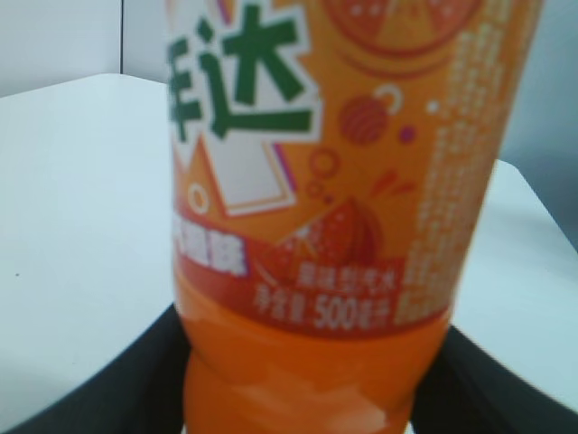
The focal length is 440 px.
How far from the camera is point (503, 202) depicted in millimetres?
430

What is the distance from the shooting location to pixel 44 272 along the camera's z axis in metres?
0.217

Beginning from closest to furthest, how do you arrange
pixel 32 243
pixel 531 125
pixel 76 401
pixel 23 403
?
pixel 76 401 → pixel 23 403 → pixel 32 243 → pixel 531 125

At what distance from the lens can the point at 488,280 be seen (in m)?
0.290

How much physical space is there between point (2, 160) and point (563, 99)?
54.9cm

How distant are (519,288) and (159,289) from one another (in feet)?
0.738

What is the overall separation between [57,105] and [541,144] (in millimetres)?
527

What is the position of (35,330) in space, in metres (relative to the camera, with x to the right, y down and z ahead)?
(-0.106, 0.052, 0.185)

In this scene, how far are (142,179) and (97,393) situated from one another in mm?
277

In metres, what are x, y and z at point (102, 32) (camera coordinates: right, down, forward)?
(-0.240, -0.218, 0.567)

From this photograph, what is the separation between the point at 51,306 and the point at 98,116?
0.871ft

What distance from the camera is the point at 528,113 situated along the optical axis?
1.696 ft

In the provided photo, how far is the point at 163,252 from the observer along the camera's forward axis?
9.96 inches

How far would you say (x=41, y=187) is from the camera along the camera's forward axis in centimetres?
28.6

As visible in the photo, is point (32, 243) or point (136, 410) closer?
point (136, 410)

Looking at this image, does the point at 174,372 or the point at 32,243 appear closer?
the point at 174,372

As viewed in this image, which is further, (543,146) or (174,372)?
(543,146)

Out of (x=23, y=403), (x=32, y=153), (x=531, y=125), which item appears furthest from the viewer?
(x=531, y=125)

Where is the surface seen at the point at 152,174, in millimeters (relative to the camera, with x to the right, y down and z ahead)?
(-106, -22, 337)

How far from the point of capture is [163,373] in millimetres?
77

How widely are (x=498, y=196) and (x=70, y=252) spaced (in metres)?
0.382

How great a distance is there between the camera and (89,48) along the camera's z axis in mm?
559

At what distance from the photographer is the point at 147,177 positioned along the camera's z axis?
0.331m
